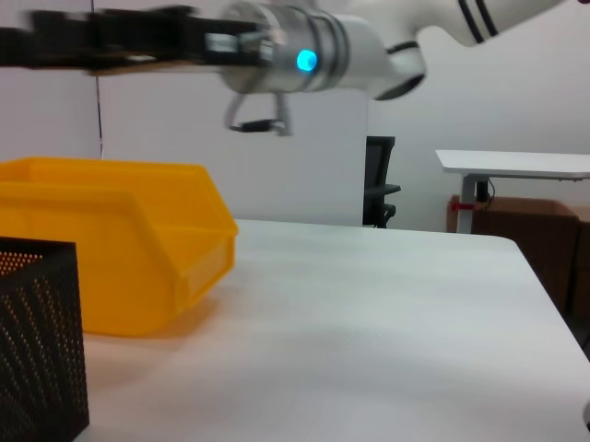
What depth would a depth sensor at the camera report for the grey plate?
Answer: no grey plate in view
Quick one: the point at (585, 103) nearer the lens than the point at (445, 249)?
Answer: no
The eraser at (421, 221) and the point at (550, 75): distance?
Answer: not in this picture
What depth would a depth sensor at the camera report for the yellow trash can at (121, 249)?
Answer: 41.5 cm
Point to a pen holder, then give the depth in centimetres.
Answer: (38, 344), 27.7 cm
Estimate the camera's range to the point at (33, 379).
Answer: 27.5 cm
